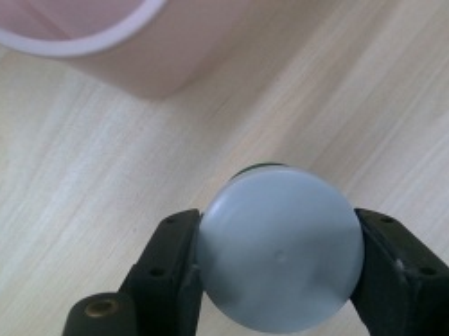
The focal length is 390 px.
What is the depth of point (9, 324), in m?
0.21
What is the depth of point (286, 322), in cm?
9.4
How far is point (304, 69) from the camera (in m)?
0.20
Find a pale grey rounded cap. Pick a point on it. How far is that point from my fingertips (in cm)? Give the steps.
Where the fingertips would meet: at (274, 238), depth: about 11.2 cm
Pale grey rounded cap: at (281, 248), depth: about 9.0 cm
Forward = object depth - fingertip depth = 9.0 - 11.2 = -2.2 cm
Right of the fingertips: about -0.1 cm
Down from the fingertips: about 0.1 cm
Total distance = sqrt(forward^2 + right^2 + down^2) = sqrt((-2.2)^2 + (-0.1)^2 + 0.1^2) = 2.2 cm
